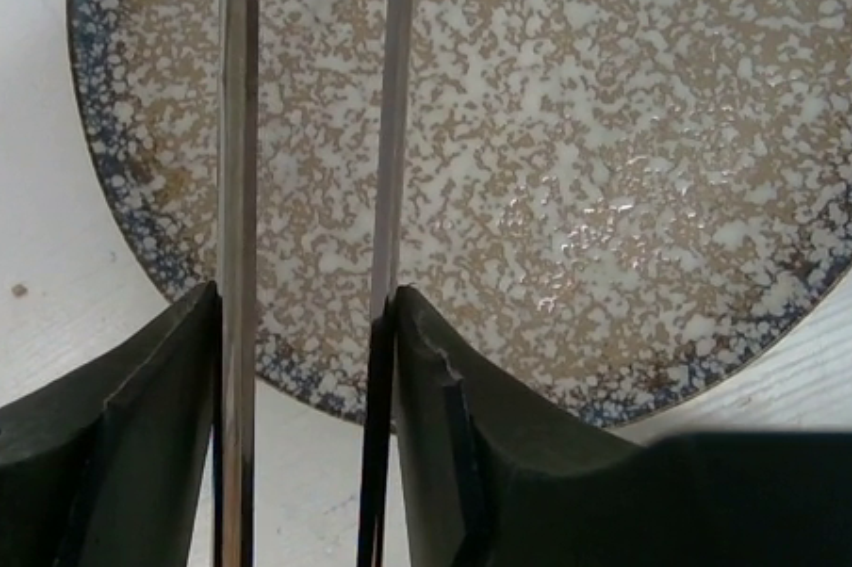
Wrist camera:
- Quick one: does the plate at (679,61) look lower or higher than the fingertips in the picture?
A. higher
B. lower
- A. higher
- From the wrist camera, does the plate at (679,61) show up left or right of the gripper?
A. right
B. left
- A. right
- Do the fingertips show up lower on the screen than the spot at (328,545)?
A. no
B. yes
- A. no
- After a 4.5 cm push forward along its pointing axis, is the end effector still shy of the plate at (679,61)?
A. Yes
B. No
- A. Yes
